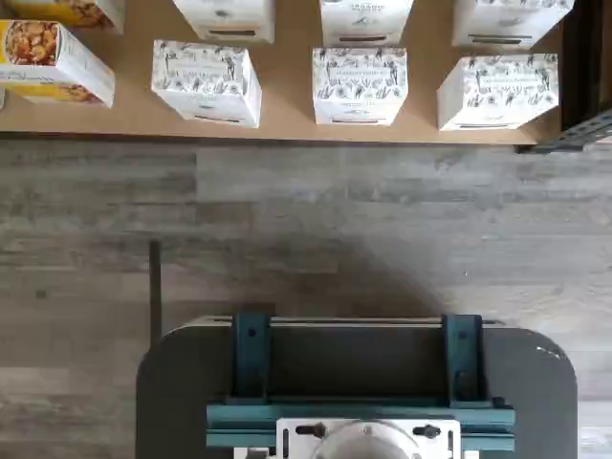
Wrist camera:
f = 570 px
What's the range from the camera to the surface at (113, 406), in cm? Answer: 100.7 centimeters
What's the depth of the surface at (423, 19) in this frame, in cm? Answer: 92.0 centimeters
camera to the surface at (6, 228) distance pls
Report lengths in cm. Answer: 101.5 centimeters
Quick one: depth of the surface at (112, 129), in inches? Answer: 37.0 inches
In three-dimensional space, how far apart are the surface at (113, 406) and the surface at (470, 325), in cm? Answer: 66.9 centimeters
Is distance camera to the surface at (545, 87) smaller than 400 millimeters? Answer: no
